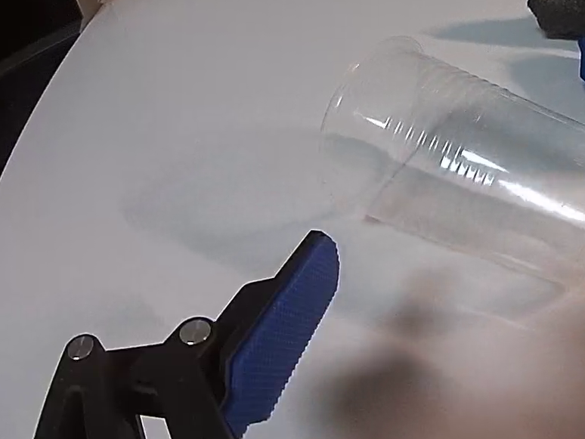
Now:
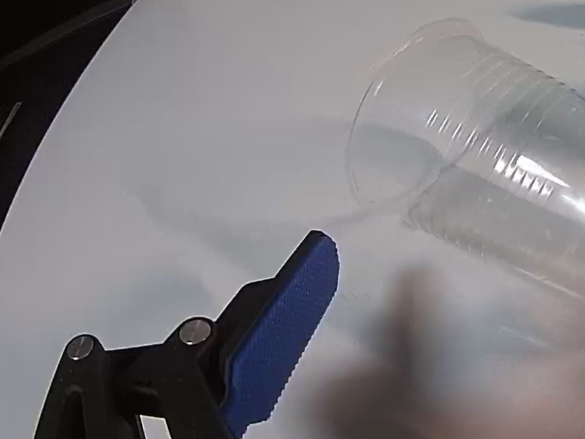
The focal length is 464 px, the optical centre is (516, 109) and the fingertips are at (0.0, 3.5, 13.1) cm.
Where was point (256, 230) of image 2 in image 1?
[236, 231]
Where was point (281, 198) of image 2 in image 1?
[255, 201]
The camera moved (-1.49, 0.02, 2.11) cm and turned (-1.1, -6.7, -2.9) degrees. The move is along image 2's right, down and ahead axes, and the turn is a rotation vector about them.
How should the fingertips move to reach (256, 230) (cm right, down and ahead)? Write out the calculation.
In image 1: (236, 231)
Lens distortion: too large to triangulate
Depth by eye ≈ 15.8 cm
Right of the camera ≈ -10.3 cm
Down from the camera ≈ 4.8 cm
From the fingertips = (right, down, depth) − fingertips = (-10.3, 4.8, 15.8) − (0.0, 3.5, 13.1) = (-10.3, 1.3, 2.7) cm
Between the fingers? no
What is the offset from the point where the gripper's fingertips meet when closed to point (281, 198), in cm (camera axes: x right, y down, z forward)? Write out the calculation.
In image 1: (255, 201)
Lens distortion: too large to triangulate
Depth by eye ≈ 16.9 cm
Right of the camera ≈ -9.6 cm
Down from the camera ≈ 3.6 cm
From the fingertips = (right, down, depth) − fingertips = (-9.6, 3.6, 16.9) − (0.0, 3.5, 13.1) = (-9.6, 0.1, 3.8) cm
Between the fingers? no
